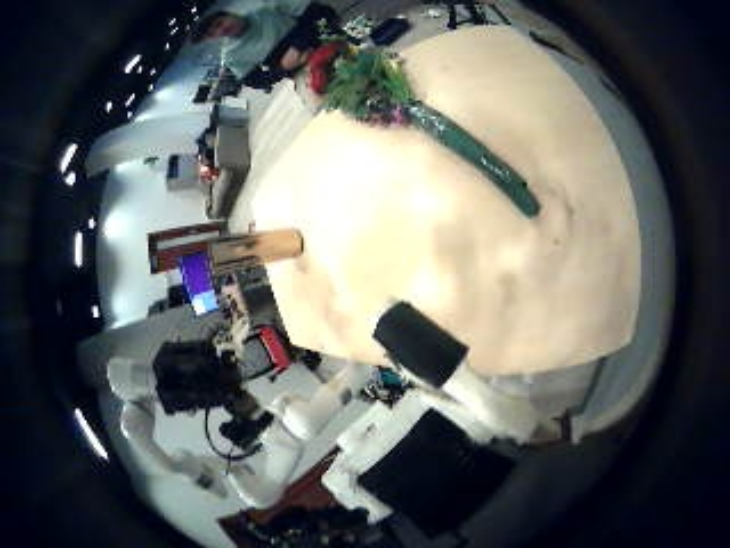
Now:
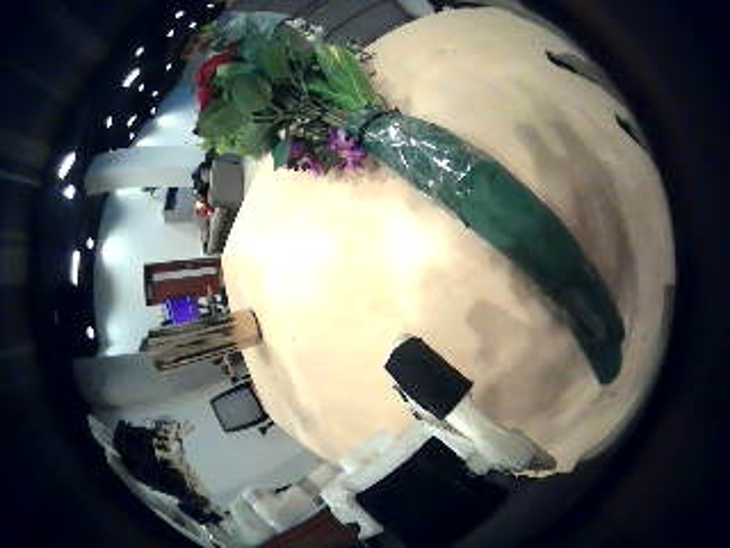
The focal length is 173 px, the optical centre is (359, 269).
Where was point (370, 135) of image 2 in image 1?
[412, 111]
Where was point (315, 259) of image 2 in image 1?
[369, 171]
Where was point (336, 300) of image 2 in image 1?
[383, 191]
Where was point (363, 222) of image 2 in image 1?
[401, 149]
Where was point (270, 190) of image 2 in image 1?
[326, 135]
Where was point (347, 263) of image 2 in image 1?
[391, 169]
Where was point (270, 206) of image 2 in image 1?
[326, 145]
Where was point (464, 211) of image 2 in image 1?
[445, 138]
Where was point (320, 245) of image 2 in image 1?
[373, 163]
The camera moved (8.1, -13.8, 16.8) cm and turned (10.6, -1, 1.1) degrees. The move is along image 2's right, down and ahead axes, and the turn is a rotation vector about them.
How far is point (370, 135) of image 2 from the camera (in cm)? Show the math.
In image 1: (412, 111)
Lens distortion: too large to triangulate
Depth ≈ 9.7 cm
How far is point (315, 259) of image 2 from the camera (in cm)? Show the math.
In image 1: (369, 171)
Lens distortion: too large to triangulate
Depth ≈ 22.1 cm
